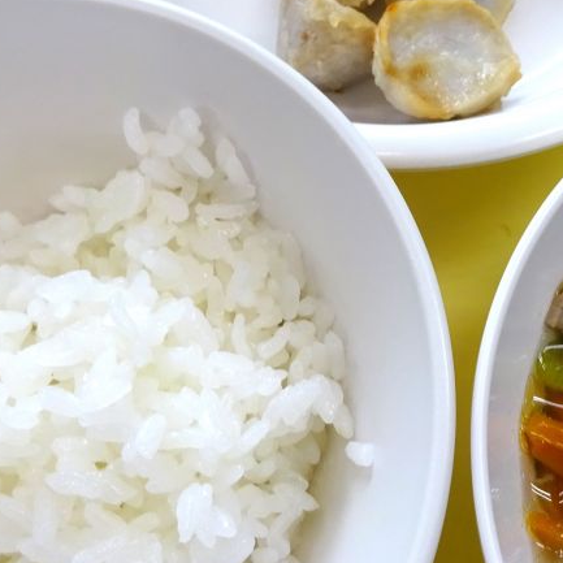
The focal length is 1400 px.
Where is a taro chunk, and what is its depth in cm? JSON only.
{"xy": [442, 57], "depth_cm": 28.6}
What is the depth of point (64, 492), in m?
0.223
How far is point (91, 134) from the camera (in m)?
0.251
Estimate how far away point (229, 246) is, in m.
0.248
